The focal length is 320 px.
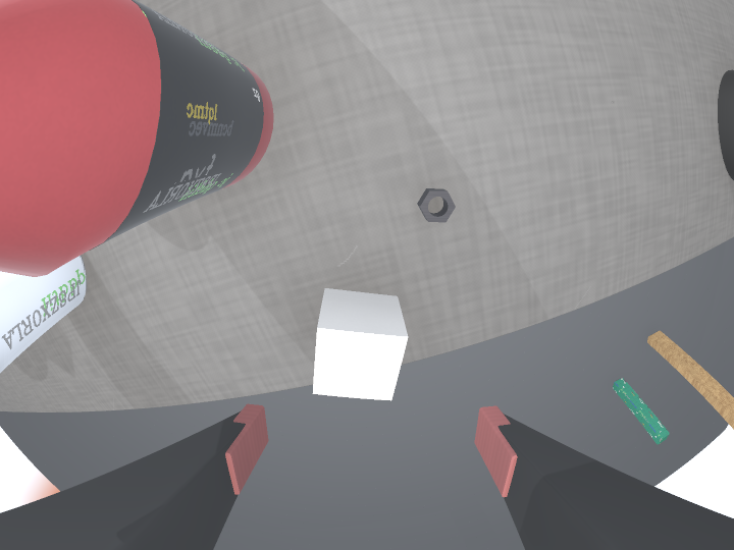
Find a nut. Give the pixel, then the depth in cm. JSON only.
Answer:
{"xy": [444, 209], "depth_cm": 12.8}

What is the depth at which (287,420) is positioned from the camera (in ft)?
4.152

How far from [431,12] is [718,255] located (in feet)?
7.160

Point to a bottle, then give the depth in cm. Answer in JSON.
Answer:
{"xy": [112, 124], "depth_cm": 3.1}

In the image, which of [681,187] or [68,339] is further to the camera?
[68,339]

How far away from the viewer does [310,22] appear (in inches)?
3.89

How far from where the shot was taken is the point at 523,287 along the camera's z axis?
148 mm

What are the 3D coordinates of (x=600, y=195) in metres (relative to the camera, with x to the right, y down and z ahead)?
(0.118, -0.040, 0.129)

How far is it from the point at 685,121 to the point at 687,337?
2.163m

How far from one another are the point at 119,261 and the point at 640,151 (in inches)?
11.13

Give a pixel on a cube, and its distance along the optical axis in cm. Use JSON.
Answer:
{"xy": [359, 345], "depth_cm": 11.7}

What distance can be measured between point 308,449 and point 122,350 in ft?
4.704

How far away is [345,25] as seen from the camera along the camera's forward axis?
100 mm

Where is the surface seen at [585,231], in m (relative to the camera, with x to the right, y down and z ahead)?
(0.111, -0.022, 0.137)

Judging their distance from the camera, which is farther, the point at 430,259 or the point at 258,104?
the point at 430,259

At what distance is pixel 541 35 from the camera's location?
0.327 ft

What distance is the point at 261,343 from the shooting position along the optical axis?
0.155 m

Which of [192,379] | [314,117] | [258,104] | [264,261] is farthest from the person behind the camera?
[192,379]

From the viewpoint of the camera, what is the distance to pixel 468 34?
10.1 cm

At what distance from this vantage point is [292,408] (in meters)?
1.237
